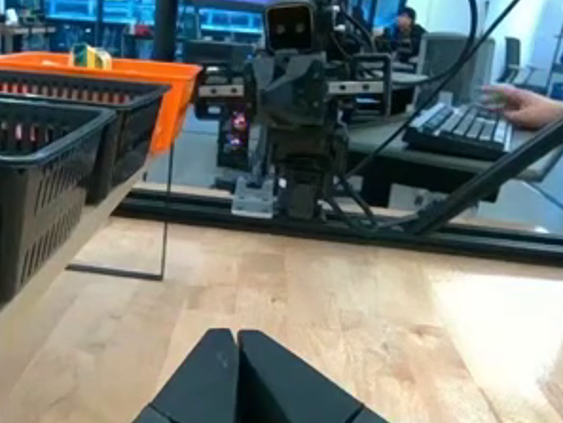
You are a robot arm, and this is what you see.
Question: distance from pixel (139, 317) to pixel (469, 382)? (in centimeters)
Answer: 26.9 cm.

Question: Tell me the distance from the viewpoint to pixel (469, 382). (in centimeters)
Answer: 49.7 cm.

Question: What's the depth of pixel (72, 236) in this frame? (in centimeters)
Answer: 27.2 cm.

Question: Guess how far pixel (139, 317) is from the lens. (in centimeters)
Answer: 51.8 cm.

Question: Which is nearest the camera out of pixel (556, 274) and pixel (544, 410)?
Answer: Pixel (544, 410).

Question: Could you check if pixel (285, 329) is closer to the camera than 100 cm?
Answer: Yes.

